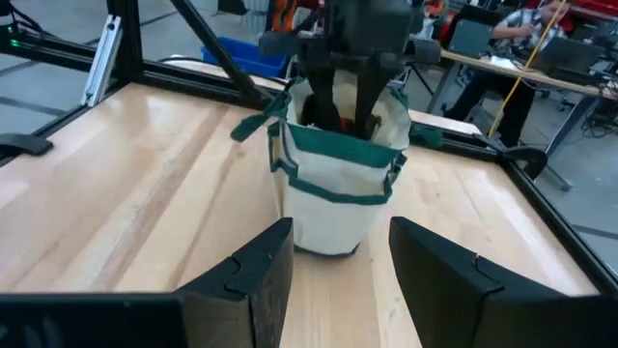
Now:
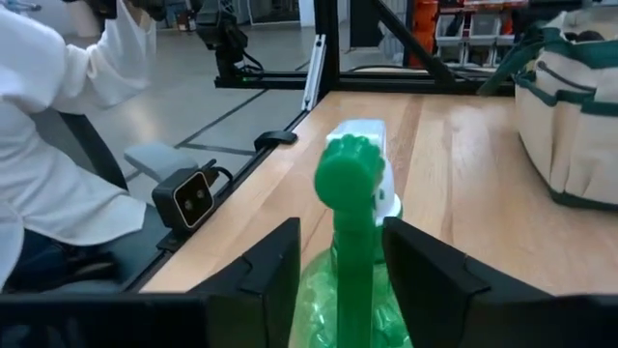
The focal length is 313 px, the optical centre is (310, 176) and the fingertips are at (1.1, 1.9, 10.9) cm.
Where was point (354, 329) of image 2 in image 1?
out of view
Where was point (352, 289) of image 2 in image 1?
out of view
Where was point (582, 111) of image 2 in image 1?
[289, 183]
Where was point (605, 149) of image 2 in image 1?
[306, 216]
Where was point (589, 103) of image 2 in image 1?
[293, 177]
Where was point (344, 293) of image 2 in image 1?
out of view
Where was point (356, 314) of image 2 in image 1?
out of view
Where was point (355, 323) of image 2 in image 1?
out of view
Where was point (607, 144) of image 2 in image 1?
[307, 213]
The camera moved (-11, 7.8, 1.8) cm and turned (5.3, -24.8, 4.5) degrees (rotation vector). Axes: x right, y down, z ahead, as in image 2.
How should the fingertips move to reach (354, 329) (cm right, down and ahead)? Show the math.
In image 1: out of view, so can't triangulate
Depth by eye ≈ 9.4 cm
Right of the camera = (x - centre x) * depth / focal length = (354 - 310) * 9.4 / 313 = 1.3 cm
Down from the camera = (y - centre y) * depth / focal length = (329 - 176) * 9.4 / 313 = 4.6 cm
From the fingertips = (right, down, depth) - fingertips = (1.3, 4.6, 9.4) - (1.1, 1.9, 10.9) = (0.2, 2.7, -1.5) cm
Between the fingers? no
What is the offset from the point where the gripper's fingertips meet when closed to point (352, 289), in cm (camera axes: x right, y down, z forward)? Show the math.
In image 1: out of view, so can't triangulate
Depth by eye ≈ 9.0 cm
Right of the camera = (x - centre x) * depth / focal length = (352 - 310) * 9.0 / 313 = 1.2 cm
Down from the camera = (y - centre y) * depth / focal length = (289 - 176) * 9.0 / 313 = 3.2 cm
From the fingertips = (right, down, depth) - fingertips = (1.2, 3.2, 9.0) - (1.1, 1.9, 10.9) = (0.1, 1.3, -1.9) cm
Between the fingers? yes
